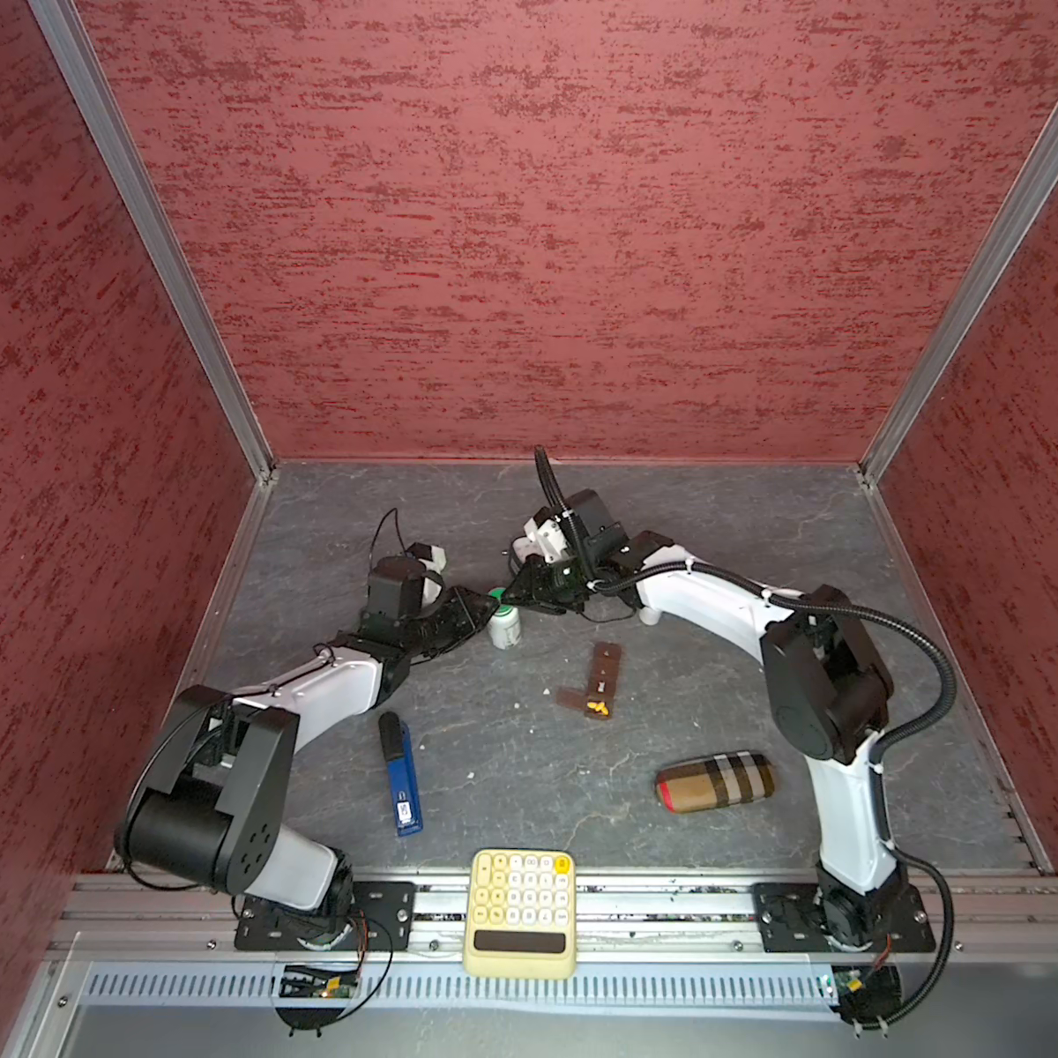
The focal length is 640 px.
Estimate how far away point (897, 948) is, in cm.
73.5
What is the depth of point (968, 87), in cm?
77.5
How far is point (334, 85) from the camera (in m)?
0.771
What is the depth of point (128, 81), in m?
0.782
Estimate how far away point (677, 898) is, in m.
0.780
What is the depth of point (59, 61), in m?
0.738
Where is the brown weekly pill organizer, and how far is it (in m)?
(597, 701), 0.926 m
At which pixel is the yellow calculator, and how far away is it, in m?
(521, 910), 0.743 m
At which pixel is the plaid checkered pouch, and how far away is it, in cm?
(704, 783), 82.8 cm
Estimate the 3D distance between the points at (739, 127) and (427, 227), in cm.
43.1
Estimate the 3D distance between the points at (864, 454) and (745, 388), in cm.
32.5
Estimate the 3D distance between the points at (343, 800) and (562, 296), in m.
0.790
